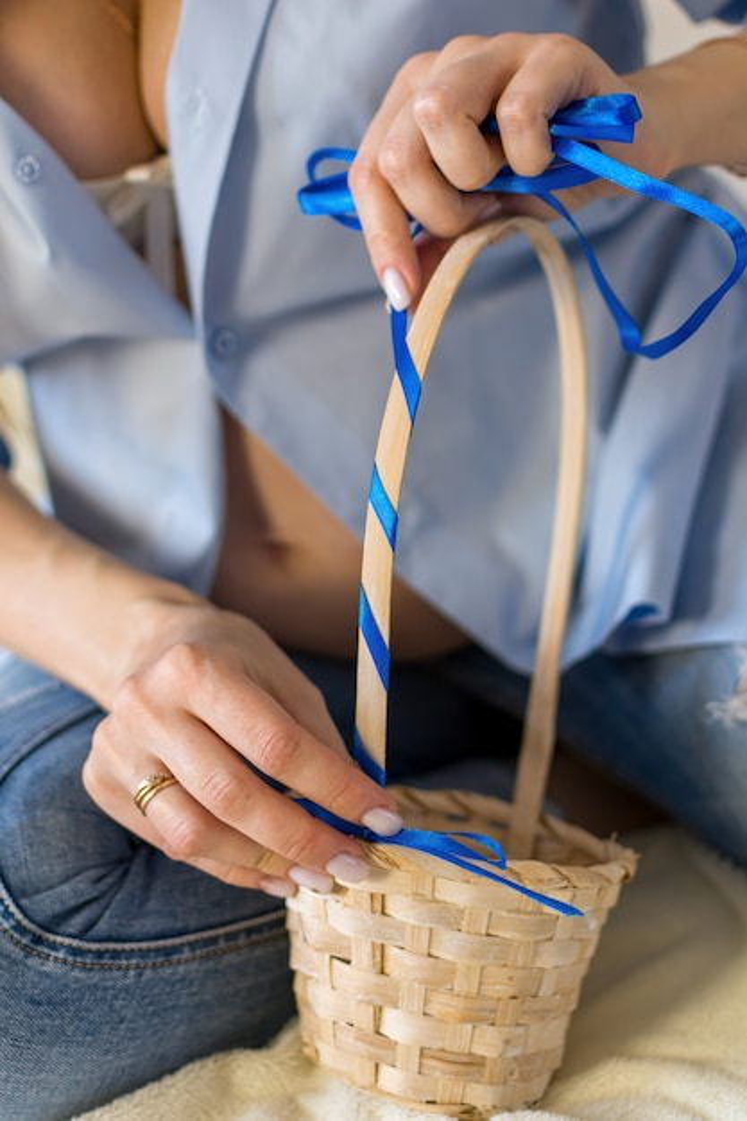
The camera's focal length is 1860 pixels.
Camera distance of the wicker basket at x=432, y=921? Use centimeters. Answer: About 60.0 centimeters.
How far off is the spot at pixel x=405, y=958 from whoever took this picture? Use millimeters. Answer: About 610 millimeters.
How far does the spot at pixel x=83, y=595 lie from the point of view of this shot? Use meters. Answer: About 0.714 meters.
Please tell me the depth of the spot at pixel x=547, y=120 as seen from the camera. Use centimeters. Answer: About 60.3 centimeters.
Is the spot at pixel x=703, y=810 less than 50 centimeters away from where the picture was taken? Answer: No.
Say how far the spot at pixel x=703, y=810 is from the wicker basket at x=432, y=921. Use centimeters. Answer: About 20.3 centimeters.
